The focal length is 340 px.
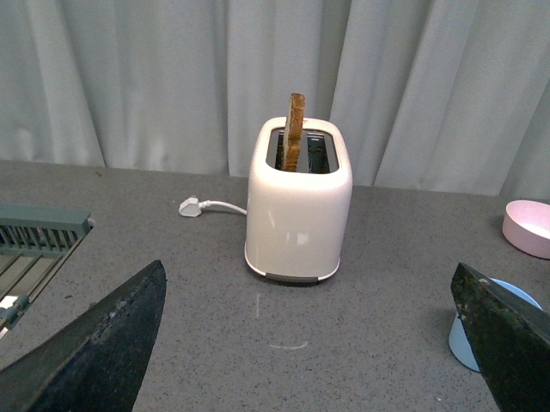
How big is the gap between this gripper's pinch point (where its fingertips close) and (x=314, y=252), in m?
0.346

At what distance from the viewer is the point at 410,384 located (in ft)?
1.210

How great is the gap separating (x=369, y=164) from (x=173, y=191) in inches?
15.81

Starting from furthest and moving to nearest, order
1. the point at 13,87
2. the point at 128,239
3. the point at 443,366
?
the point at 13,87 > the point at 128,239 > the point at 443,366

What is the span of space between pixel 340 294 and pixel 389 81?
39.8cm

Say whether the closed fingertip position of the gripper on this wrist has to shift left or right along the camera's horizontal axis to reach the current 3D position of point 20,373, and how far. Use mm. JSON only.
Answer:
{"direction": "left", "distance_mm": 55}

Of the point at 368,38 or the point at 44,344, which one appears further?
the point at 368,38

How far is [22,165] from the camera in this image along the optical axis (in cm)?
74.6

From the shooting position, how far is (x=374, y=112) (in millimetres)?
648

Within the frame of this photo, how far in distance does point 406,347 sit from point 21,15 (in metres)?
0.812

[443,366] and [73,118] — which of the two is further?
[73,118]

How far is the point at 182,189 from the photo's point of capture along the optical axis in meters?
0.683

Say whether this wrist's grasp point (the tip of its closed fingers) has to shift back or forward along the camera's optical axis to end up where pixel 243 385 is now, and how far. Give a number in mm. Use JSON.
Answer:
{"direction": "forward", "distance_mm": 257}

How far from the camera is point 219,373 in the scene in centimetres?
36.8

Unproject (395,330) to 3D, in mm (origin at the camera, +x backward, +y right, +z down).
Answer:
(-428, 152, 149)

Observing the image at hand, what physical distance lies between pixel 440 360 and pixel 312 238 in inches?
8.06

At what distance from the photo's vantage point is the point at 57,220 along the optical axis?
0.578 metres

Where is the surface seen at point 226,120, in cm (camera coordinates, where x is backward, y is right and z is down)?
(-69.1, -9.7, -18.2)

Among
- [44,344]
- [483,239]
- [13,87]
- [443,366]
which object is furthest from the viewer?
[13,87]

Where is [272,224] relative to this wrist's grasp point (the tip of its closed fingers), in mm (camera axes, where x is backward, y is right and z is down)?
(-321, -12, -2)

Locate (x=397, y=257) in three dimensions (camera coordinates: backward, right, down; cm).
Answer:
(-54.1, 19.4, 7.4)

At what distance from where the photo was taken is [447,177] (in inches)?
27.72

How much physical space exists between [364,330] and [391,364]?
0.049 meters

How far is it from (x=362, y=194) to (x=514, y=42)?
354 mm

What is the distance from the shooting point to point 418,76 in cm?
58.0

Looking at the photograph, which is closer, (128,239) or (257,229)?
(257,229)

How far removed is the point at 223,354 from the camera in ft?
1.275
